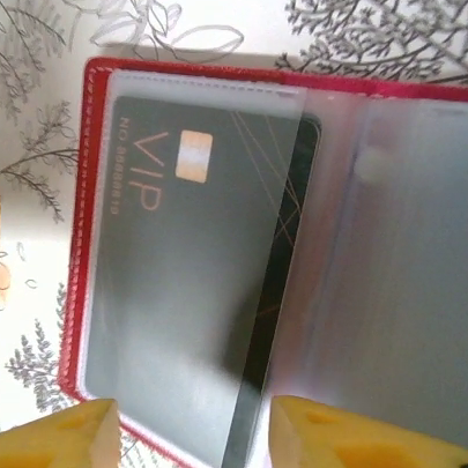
From the viewpoint of someone standing in front of the camera but facing away from the lens, on which side, right or left, does the thin credit card at (x=205, y=183) sit relative to the wallet?
Left
If the wallet is pushed straight away from the thin credit card at (x=205, y=183), which way does the wallet slide in the image, left or right?
Right
